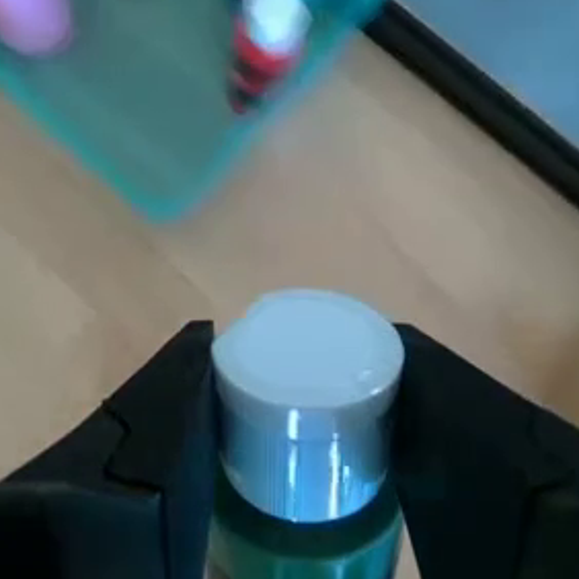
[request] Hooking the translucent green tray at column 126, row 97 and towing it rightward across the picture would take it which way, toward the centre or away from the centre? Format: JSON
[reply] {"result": "toward the centre"}
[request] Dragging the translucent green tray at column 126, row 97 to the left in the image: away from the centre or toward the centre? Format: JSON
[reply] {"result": "away from the centre"}
